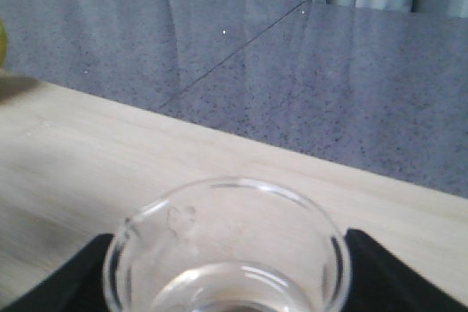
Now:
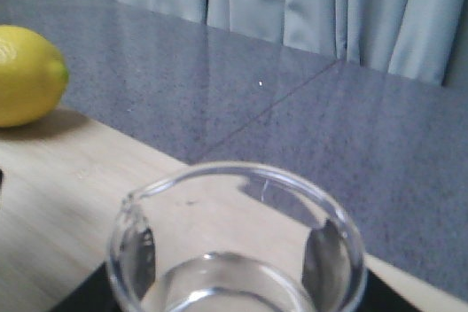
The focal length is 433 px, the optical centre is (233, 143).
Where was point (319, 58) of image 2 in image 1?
[284, 1]
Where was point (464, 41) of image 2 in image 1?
out of view
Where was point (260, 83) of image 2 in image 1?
[223, 32]
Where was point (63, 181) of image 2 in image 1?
[10, 140]
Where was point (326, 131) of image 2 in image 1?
[295, 66]
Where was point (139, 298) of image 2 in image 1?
on the gripper
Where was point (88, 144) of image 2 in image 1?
[37, 103]
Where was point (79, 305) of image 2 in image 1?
on the gripper
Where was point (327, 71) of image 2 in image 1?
[293, 12]
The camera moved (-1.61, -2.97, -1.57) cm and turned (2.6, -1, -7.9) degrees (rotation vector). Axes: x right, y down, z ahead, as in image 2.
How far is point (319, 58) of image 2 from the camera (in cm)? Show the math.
In image 1: (284, 1)
Lens distortion: small
Without the rotation = (284, 1) rotated by (-2.6, 1, 7.9) degrees = (308, 31)
Parallax in y = 31 - 58 = -27 px
Pixels from centre = 31 - 143 = -112 px
Depth = (focal length * move down - pixels from centre * move ahead) / parallax = (433 * (-2.97) - (-112) * (-1.57)) / (-27) = (-1286.01 - 175.84) / (-27) = -1461.85 / (-27) = 54.1 cm
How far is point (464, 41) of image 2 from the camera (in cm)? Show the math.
In image 1: out of view, so can't triangulate
Depth by eye ≈ 47.9 cm
